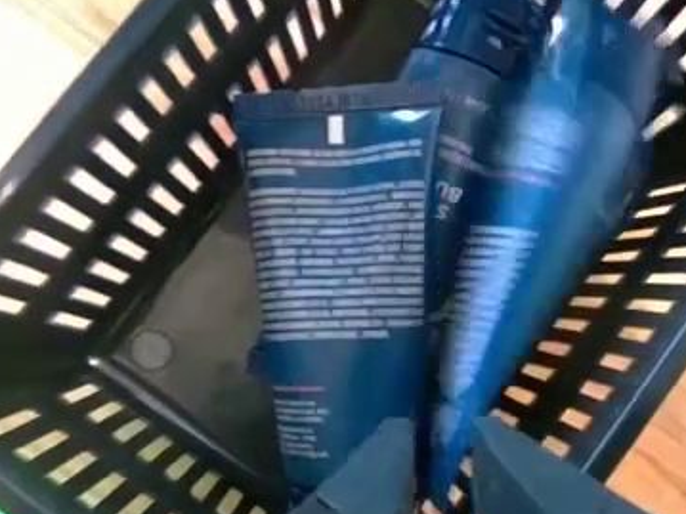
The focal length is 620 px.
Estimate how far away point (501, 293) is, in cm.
12.0
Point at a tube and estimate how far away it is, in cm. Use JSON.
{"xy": [333, 142], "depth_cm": 12.4}
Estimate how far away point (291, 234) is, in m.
0.13
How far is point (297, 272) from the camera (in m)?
0.13
